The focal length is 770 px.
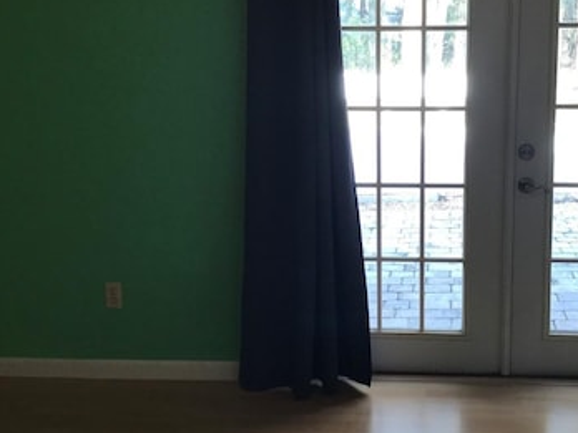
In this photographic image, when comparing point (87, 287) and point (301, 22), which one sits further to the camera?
point (87, 287)

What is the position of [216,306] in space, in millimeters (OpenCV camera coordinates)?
(-299, 379, 3334)

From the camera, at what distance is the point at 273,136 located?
119 inches

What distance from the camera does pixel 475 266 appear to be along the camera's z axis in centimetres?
317

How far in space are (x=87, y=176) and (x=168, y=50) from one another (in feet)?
2.07

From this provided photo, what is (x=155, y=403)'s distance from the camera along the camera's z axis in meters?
3.18

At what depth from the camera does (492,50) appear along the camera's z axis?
117 inches

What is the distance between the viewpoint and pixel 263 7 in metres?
2.93

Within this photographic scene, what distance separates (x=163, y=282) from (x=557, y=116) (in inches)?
69.8

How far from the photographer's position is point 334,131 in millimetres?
2975

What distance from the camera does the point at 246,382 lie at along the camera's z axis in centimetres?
320

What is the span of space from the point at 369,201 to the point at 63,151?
50.2 inches

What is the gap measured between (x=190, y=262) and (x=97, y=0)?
3.67 feet

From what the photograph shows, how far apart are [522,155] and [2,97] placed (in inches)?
83.9

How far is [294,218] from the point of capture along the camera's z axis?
303 cm

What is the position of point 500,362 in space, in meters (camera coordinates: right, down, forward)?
(0.90, 0.63, 3.23)

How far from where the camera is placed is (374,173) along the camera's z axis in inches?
125

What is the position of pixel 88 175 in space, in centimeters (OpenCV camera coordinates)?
(-82, -17, 331)

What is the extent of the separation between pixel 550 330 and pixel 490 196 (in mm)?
639
